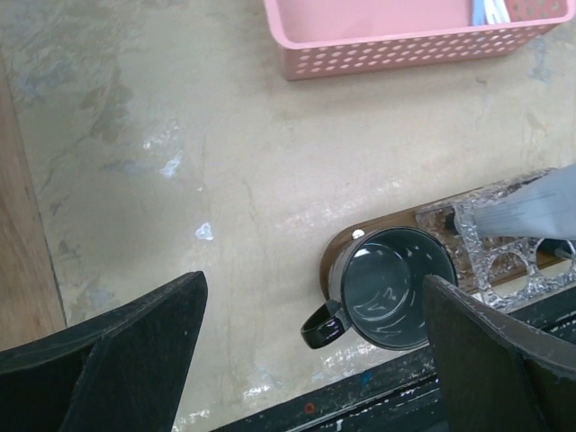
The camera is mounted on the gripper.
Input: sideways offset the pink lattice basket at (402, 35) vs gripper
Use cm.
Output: right 6.8
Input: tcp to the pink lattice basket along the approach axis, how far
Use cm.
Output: 26.0
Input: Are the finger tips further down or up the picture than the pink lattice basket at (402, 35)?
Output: down
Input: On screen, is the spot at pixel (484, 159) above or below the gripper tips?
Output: above
